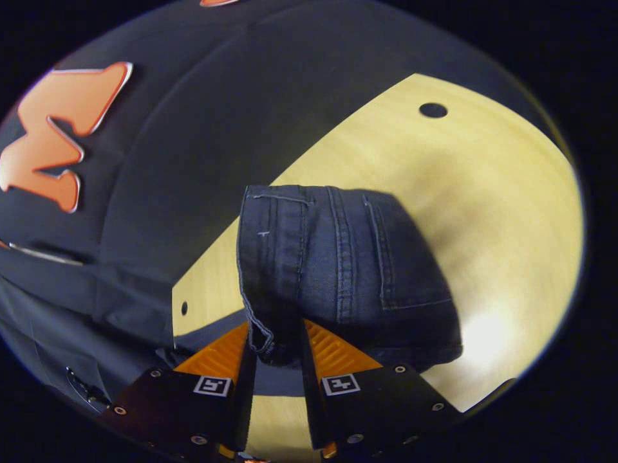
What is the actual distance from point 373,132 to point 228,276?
0.44 m

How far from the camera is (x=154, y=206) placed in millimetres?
347

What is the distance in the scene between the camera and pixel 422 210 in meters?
0.22

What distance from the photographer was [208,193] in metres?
0.39

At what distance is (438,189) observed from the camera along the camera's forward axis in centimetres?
21.1

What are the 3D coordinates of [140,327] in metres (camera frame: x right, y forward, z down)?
(-0.755, 0.613, 0.516)

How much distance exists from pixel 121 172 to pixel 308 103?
1.210ft

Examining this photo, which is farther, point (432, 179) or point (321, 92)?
point (321, 92)

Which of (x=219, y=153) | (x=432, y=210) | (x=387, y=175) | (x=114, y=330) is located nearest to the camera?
(x=432, y=210)

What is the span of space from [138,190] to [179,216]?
130 mm

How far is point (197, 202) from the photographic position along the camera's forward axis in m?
0.40

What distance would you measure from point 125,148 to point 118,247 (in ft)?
1.17

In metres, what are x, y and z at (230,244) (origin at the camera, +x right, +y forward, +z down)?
(-0.185, 0.463, 0.036)

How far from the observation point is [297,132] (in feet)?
1.15

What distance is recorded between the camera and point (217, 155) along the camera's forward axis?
0.32 metres

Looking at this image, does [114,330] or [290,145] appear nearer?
[290,145]

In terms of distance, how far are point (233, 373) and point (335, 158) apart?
36.4 cm

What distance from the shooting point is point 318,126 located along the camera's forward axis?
1.164ft

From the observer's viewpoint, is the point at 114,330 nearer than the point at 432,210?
No

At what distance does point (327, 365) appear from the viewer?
0.244ft

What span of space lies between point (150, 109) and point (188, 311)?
2.026ft

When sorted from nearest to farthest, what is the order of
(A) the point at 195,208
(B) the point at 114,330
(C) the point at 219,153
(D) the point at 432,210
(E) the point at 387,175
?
(D) the point at 432,210
(E) the point at 387,175
(C) the point at 219,153
(A) the point at 195,208
(B) the point at 114,330

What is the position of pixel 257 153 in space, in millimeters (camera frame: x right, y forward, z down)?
(-91, 356, -169)
